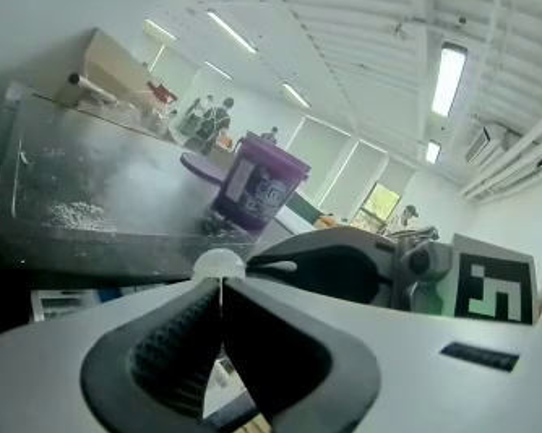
Query: Range to the purple detergent tub at column 262, row 179? Measure in m.
Result: 0.47
Query: Find how much deeper the surface at column 322, row 102 is than the surface at column 245, row 28 in this image. Measure in m.
Result: 1.03
Query: What's the spatial distance between the surface at column 245, row 28 and the purple detergent tub at column 262, row 179? Measure in m.
Result: 4.13
Query: Find the distance between the surface at column 296, row 138 and the camera. Measure in m.
Result: 4.65
Query: Camera-wise, the surface at column 349, row 59 or the surface at column 427, row 184, which is closer?
Result: surface at column 349, row 59
Query: What's the camera's distance to the surface at column 176, row 77? Measure in m.
Result: 4.62
